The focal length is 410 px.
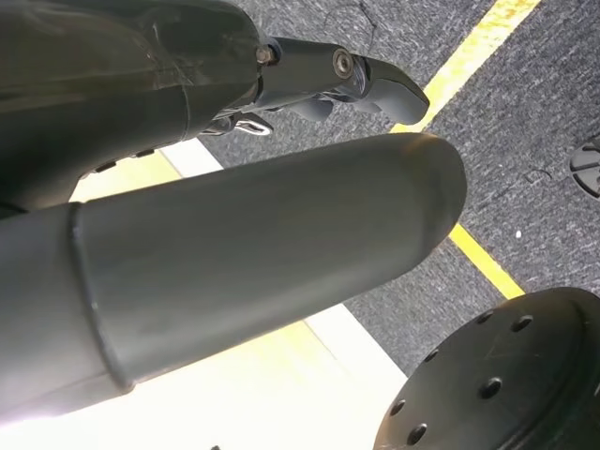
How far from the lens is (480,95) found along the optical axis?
793 mm

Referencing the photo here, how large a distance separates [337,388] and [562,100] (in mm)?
1337

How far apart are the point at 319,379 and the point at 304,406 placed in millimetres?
120

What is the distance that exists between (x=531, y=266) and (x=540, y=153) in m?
0.298

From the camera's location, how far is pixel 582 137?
0.694m

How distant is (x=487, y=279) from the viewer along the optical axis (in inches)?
41.31

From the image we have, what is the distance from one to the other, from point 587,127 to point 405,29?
0.410m

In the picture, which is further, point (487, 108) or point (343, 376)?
point (343, 376)

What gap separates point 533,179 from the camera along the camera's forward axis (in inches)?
31.64

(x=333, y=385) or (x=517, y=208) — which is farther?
(x=333, y=385)

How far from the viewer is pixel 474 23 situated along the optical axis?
74.6cm

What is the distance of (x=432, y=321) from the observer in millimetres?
1286

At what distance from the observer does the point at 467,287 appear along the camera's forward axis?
1.123 metres

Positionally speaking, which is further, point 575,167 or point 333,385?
point 333,385

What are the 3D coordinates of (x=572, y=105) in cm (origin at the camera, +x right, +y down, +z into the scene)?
(47.6, -20.9, 68.0)

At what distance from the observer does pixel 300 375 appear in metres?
1.571

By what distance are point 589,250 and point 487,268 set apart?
0.828 ft

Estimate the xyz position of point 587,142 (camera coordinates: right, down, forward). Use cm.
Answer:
(50.8, -14.7, 68.7)

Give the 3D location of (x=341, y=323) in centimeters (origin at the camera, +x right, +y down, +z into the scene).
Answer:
(18.0, 42.4, 172.0)

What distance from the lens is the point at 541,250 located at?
0.884 metres

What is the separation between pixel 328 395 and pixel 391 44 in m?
1.309
